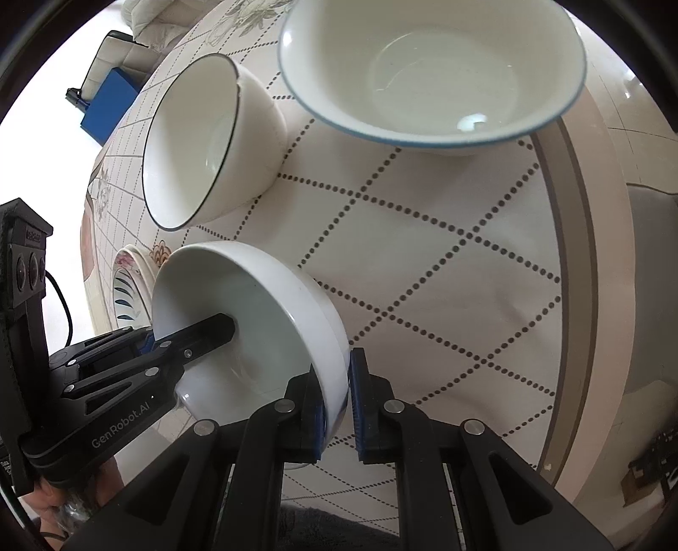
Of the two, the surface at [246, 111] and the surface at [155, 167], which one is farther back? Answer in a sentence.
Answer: Of the surface at [246, 111] and the surface at [155, 167], the more distant from the viewpoint is the surface at [155, 167].
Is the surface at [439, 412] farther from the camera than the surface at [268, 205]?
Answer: No.
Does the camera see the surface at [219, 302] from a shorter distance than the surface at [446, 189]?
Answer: No.
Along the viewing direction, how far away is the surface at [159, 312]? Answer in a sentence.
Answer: The camera is separated from the surface at [159, 312] by 11.9cm.
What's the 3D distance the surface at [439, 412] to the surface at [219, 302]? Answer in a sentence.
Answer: The straight-line distance between the surface at [439, 412] and the surface at [219, 302] is 14.7cm.
